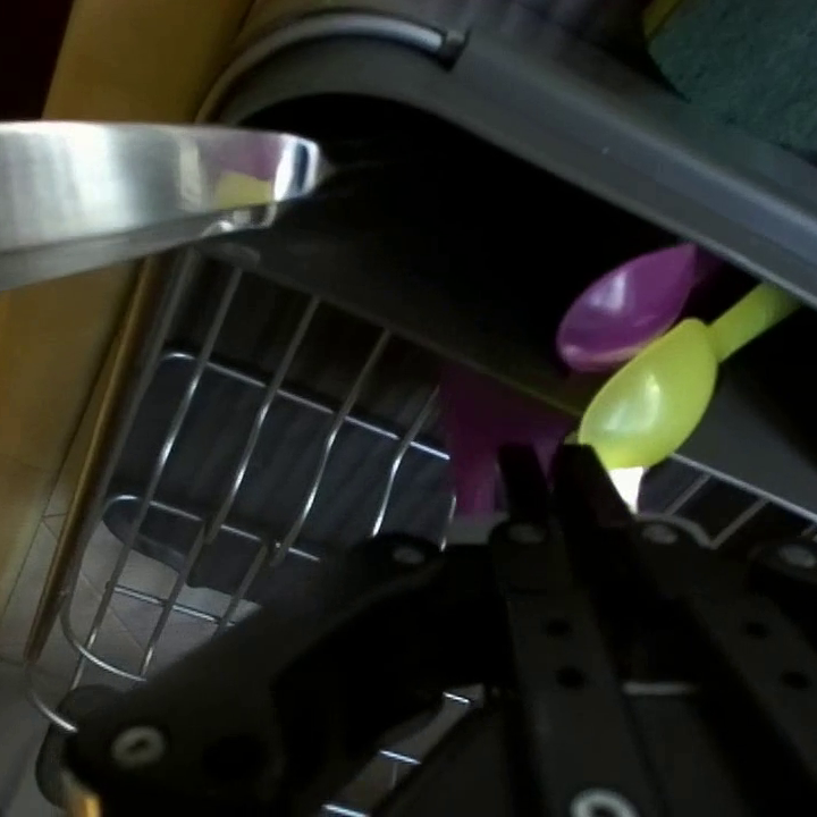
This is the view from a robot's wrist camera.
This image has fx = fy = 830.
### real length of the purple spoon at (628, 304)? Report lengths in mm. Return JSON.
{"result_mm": 38}

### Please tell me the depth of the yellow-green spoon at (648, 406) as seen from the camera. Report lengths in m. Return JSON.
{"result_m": 0.182}

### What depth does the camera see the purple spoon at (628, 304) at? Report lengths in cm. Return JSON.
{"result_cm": 18.1}

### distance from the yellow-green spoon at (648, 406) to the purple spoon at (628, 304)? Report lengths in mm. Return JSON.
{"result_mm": 23}

